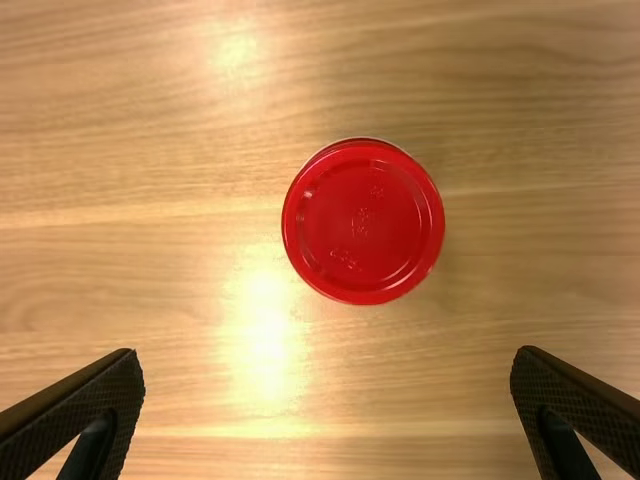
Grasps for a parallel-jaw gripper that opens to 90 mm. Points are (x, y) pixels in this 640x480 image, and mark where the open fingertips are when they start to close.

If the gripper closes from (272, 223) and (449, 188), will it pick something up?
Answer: Yes

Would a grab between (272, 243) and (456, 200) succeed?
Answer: Yes

